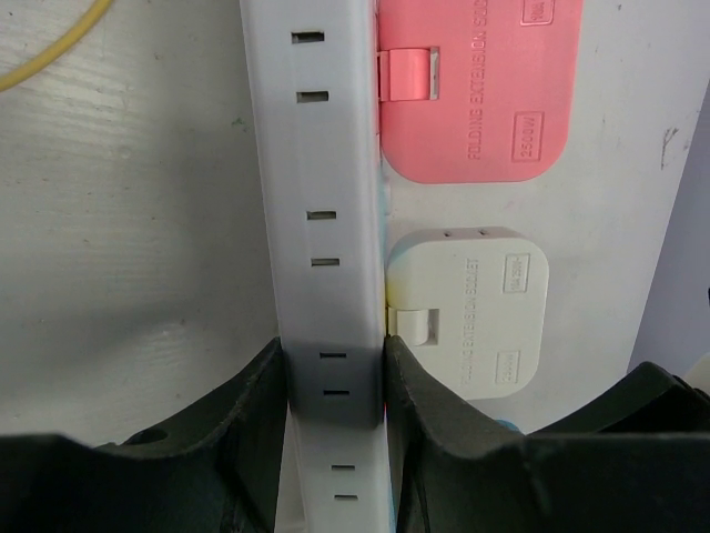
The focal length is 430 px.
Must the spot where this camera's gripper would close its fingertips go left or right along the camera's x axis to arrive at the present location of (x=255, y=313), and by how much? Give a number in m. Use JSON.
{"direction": "left", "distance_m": 0.037}

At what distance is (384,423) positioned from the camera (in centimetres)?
13.7

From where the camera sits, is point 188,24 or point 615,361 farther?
point 615,361

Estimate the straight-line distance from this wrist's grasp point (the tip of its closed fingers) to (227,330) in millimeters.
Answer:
55

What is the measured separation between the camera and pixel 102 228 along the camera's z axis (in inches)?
5.48

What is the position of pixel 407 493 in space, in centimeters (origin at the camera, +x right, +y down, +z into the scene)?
(0.9, 4.3, 8.2)

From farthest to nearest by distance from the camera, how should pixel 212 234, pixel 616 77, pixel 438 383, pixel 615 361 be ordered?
pixel 615 361 > pixel 616 77 > pixel 212 234 > pixel 438 383

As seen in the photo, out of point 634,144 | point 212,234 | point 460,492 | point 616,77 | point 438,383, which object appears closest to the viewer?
point 460,492

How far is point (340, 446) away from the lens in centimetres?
13.4

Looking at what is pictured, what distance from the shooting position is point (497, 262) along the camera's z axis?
0.150 meters

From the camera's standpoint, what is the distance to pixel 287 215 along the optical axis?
0.113m

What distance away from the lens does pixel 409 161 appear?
5.32 inches

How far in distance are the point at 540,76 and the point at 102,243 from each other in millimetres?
147

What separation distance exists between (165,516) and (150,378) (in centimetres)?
12.3

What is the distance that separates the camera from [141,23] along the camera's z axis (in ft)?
0.435

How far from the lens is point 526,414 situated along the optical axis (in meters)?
0.395

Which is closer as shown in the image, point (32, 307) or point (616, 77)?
point (32, 307)

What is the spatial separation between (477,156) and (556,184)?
0.222 m

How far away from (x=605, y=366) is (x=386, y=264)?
47.4 centimetres

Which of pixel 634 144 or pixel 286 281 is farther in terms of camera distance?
pixel 634 144

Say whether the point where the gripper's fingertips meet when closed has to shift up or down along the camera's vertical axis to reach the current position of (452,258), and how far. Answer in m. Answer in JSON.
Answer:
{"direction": "up", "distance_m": 0.028}

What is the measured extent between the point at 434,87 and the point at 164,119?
0.089 meters

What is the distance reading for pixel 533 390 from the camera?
0.391 meters

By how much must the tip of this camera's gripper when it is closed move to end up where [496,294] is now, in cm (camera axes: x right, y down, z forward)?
(5.6, -1.6, 0.5)

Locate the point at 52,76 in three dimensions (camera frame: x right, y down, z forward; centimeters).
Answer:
(-8.8, -5.5, 12.2)

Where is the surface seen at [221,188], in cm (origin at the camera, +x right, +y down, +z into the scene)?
(-5.3, -3.1, 16.1)
